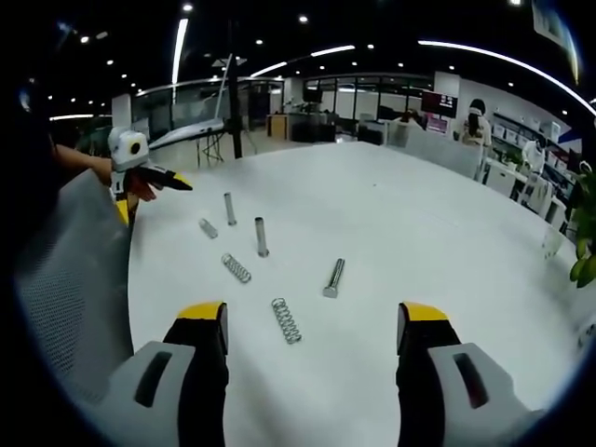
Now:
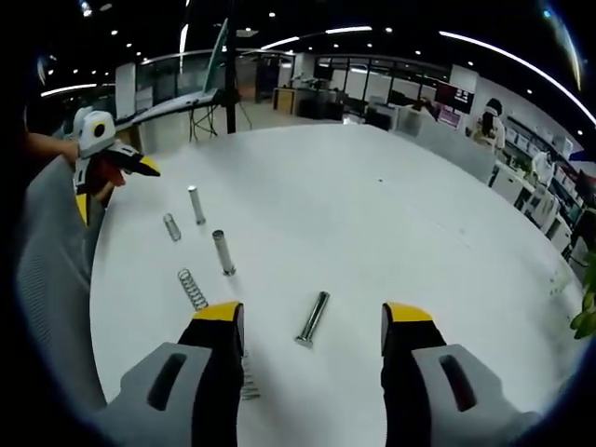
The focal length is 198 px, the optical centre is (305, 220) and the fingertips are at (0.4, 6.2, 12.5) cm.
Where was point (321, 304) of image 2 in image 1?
[340, 266]
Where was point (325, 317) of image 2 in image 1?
[344, 275]
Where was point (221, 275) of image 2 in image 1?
[257, 256]
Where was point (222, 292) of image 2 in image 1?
[258, 270]
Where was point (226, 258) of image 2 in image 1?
[263, 242]
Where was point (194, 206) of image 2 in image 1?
[227, 209]
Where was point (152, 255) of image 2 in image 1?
[192, 250]
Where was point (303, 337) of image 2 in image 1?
[330, 287]
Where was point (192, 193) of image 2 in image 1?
[226, 197]
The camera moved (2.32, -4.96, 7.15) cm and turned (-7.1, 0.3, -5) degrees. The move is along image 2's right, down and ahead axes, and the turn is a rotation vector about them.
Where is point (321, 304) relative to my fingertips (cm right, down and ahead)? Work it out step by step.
In image 1: (340, 266)
Lens distortion: small
Without the rotation = (340, 266) rotated by (7.1, -0.3, 5) degrees = (335, 243)
Disparity in y = 243 − 304 = -61 px
Pixels from centre = 243 − 220 = 23 px
Depth = (focal length × move down − pixels from centre × move ahead) / disparity = (198 × (-4.96) − 23 × 7.15) / (-61) = (-982.08 − 164.45) / (-61) = -1146.53 / (-61) = 18.8 cm
Right of the camera ≈ 1.7 cm
Down from the camera ≈ 8.6 cm
From the fingertips = (right, down, depth) − fingertips = (1.7, 8.6, 18.8) − (0.4, 6.2, 12.5) = (1.3, 2.4, 6.3) cm
Between the fingers? no
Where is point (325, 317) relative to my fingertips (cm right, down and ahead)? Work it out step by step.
In image 1: (344, 275)
Lens distortion: too large to triangulate
Estimated depth ≈ 17.8 cm
Right of the camera ≈ 2.0 cm
Down from the camera ≈ 9.5 cm
From the fingertips = (right, down, depth) − fingertips = (2.0, 9.5, 17.8) − (0.4, 6.2, 12.5) = (1.6, 3.3, 5.3) cm
Between the fingers? no
